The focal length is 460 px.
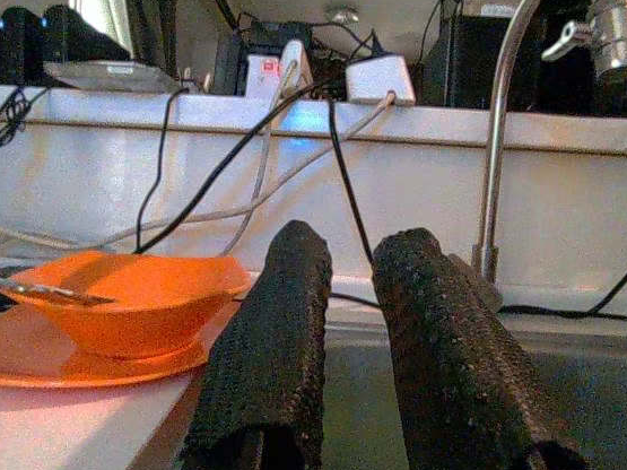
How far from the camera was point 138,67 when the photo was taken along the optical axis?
46.4cm

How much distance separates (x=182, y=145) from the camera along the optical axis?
0.52 metres

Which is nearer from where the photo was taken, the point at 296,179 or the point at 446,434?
the point at 446,434

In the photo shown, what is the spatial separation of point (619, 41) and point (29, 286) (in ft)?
1.35

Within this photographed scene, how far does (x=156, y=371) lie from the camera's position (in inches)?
12.49

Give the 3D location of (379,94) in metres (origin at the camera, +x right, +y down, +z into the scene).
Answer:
(0.070, -0.152, 0.477)

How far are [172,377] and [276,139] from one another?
0.938ft

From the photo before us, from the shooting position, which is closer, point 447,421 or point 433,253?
point 447,421

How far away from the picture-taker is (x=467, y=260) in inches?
20.95

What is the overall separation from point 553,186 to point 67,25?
2.045ft

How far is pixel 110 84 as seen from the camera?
484 millimetres

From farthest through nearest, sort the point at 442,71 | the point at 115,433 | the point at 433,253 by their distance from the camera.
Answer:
1. the point at 442,71
2. the point at 115,433
3. the point at 433,253

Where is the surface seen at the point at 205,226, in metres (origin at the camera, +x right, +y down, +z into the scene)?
(-0.127, -0.010, 0.527)

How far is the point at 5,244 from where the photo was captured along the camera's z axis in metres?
0.54

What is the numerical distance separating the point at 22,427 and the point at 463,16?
63.1 cm

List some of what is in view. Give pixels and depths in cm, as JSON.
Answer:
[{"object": "tap", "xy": [614, 35], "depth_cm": 26.8}]

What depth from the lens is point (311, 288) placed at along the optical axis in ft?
0.26

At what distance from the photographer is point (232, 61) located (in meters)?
0.56
